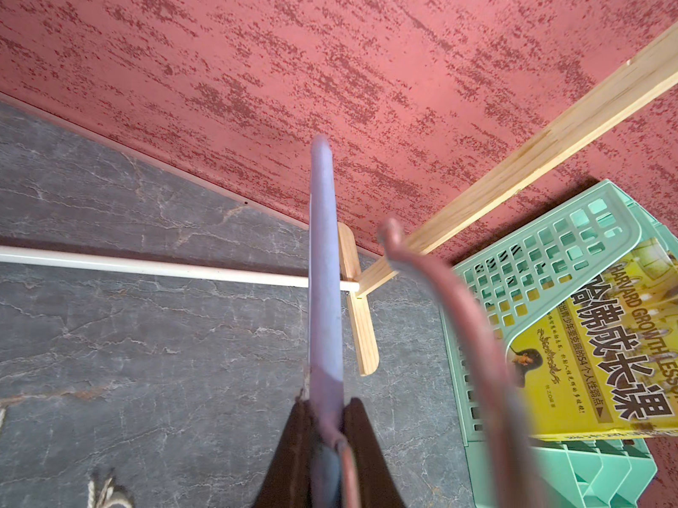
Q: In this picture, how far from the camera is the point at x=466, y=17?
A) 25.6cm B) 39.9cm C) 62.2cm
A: A
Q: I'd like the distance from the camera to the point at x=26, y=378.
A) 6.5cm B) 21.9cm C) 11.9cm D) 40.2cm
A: B
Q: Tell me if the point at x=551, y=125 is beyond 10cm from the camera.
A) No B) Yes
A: B
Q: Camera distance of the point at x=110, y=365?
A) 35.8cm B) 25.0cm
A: B
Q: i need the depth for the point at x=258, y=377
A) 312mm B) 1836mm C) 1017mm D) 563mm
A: A
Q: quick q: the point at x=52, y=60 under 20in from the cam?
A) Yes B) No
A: A
